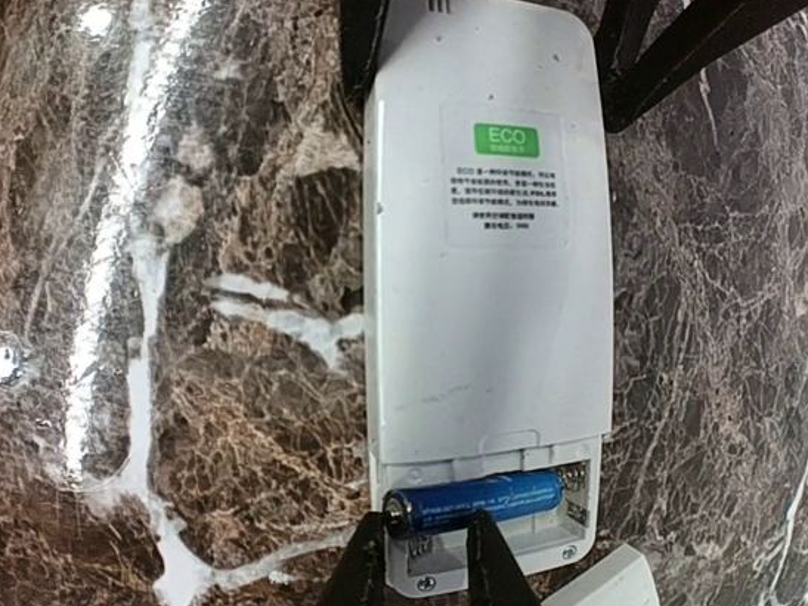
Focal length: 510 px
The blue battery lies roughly 0.009 metres from the fingertips.
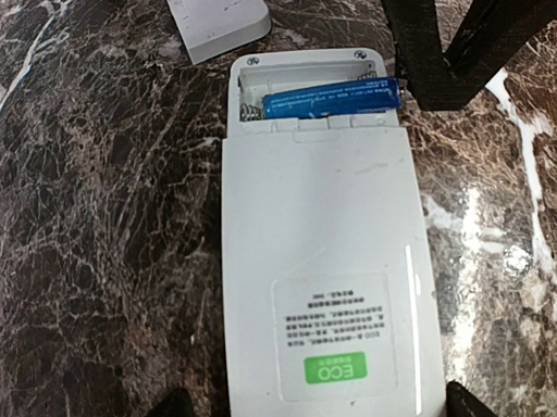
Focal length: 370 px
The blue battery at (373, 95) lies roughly 0.089 metres from the fingertips.
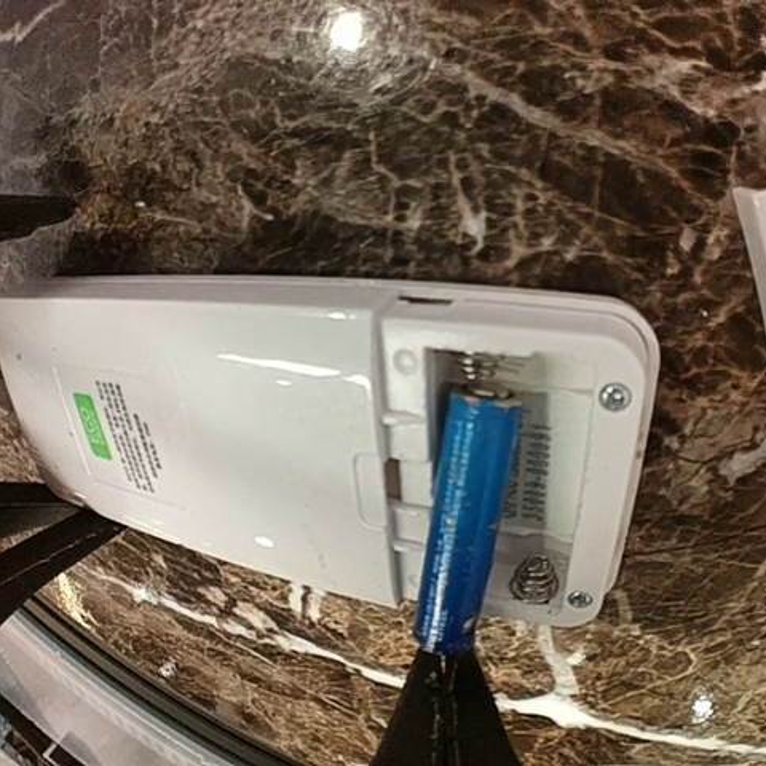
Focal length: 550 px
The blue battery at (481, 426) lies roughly 0.052 metres from the fingertips.
